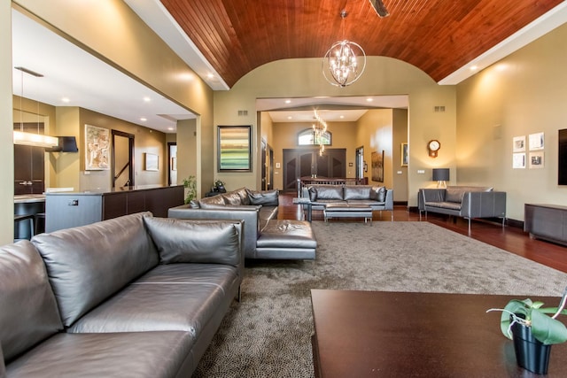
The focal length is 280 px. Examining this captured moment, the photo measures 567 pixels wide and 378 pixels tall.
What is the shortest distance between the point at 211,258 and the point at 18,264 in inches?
45.3

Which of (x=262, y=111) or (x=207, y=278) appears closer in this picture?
(x=207, y=278)

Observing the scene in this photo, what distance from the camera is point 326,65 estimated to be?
7.71 metres

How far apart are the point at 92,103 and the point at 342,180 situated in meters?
7.67

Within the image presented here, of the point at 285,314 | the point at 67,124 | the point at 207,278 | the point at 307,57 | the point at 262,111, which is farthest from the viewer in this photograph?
the point at 262,111

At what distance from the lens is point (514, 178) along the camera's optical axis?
5746mm

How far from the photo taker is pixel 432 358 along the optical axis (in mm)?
1058

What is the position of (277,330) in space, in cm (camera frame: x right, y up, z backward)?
(-4, -99, -194)

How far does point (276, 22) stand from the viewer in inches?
227

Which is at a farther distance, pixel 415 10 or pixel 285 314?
pixel 415 10

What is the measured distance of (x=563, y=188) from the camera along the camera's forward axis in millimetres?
4672

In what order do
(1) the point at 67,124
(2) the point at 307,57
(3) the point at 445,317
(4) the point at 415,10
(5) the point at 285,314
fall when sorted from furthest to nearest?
(2) the point at 307,57
(1) the point at 67,124
(4) the point at 415,10
(5) the point at 285,314
(3) the point at 445,317

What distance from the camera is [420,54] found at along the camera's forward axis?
6.93 metres

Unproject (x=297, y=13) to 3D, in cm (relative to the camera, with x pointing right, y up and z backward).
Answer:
(27, 344, -546)

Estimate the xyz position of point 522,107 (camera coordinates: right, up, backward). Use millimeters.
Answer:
(4731, 1615, -5516)

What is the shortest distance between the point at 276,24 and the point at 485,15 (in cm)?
388

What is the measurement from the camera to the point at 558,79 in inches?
187

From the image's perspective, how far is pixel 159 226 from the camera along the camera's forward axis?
2.13 metres

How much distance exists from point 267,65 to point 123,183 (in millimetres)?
5559

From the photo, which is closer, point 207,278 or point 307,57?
point 207,278

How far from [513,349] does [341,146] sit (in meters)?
13.8

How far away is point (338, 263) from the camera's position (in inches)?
136

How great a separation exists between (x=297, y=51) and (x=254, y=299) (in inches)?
265
